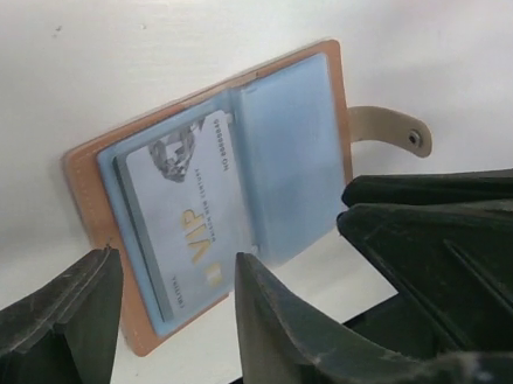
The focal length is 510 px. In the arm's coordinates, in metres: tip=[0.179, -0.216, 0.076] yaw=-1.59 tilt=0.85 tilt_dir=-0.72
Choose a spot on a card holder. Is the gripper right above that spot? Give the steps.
Card holder: pixel (210, 181)
Going straight down, the gripper lands at: (82, 208)
Gap right in the picture ≈ 0.063 m
Gap up in the picture ≈ 0.003 m
Picture right, in the arm's axes = (cos(yaw), sin(yaw)) = (cos(-1.59), sin(-1.59)) = (-0.019, -1.000)
Picture up, in the arm's axes = (-sin(yaw), cos(yaw)) = (1.000, -0.019)
Move = gap right × picture right + gap up × picture up = 0.063 × (-0.019, -1.000) + 0.003 × (1.000, -0.019) = (0.002, -0.063) m
Target = tip + move = (0.179, -0.216) + (0.002, -0.063) = (0.181, -0.279) m
Length of the move = √(0.002² + (-0.063)²) = 0.063 m
Lined up (within 0.02 m)? 0.063 ≥ 0.02, so no
